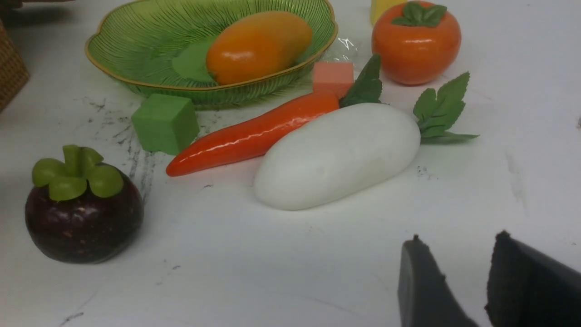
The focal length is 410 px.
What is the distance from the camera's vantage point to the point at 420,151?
331 millimetres

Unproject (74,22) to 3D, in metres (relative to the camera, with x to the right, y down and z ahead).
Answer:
(-0.300, -0.197, 0.550)

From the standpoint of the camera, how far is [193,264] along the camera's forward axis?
26.2 cm

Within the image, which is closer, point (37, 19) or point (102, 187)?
point (102, 187)

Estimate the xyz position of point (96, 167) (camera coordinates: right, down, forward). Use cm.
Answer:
(-12.0, -0.2, 24.3)

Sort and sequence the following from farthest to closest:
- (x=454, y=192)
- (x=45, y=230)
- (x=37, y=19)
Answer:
(x=37, y=19) → (x=454, y=192) → (x=45, y=230)

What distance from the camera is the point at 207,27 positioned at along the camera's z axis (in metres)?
0.503

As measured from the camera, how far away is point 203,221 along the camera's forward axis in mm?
287

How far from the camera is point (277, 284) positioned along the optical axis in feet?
0.815

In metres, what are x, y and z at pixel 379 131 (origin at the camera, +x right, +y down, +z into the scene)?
(0.056, -0.028, 0.286)

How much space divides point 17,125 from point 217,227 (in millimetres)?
241

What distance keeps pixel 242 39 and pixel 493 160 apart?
231 millimetres

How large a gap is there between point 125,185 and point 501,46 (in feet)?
1.337

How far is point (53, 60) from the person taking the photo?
47.4cm

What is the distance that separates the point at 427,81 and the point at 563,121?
0.395 feet

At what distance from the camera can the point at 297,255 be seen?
0.863 feet

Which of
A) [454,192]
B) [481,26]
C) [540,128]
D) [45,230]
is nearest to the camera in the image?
[45,230]

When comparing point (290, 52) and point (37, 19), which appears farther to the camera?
point (37, 19)

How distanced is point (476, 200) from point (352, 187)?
88 millimetres

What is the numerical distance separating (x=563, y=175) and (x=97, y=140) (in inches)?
14.77

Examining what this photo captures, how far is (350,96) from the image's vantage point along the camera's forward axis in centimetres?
33.9

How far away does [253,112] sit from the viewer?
0.380 metres
